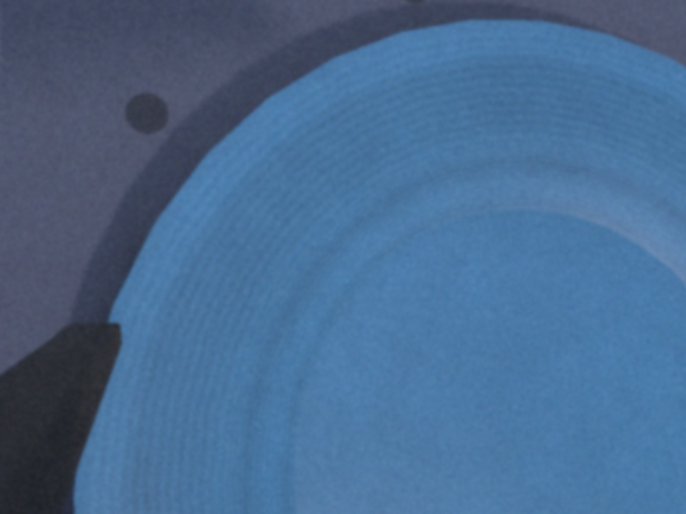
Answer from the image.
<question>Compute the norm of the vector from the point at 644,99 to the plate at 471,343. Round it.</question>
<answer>8 centimeters</answer>
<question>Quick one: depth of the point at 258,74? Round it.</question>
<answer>The point at 258,74 sits about 23 centimeters away.</answer>
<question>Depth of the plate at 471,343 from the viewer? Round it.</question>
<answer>Depth: 23 centimeters.</answer>
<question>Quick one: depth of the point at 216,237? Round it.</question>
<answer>Somewhere near 21 centimeters.</answer>
